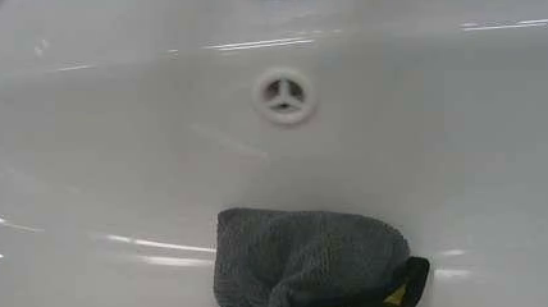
From this photo, how wide is the drain @ (283, 97)?
2.6 centimetres
what is distance of the washbasin @ (53, 146) to the camera
25.6 centimetres
